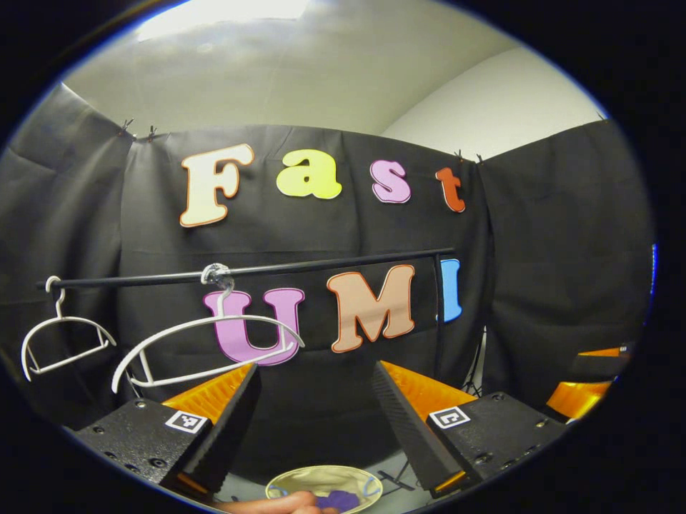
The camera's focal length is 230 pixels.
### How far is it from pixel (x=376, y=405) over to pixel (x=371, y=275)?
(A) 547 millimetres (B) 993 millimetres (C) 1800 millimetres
A

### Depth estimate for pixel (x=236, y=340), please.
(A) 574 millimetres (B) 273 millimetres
A

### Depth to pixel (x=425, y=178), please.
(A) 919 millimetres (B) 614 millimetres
A

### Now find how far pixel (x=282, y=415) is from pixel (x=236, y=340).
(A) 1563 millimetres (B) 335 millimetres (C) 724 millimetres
B

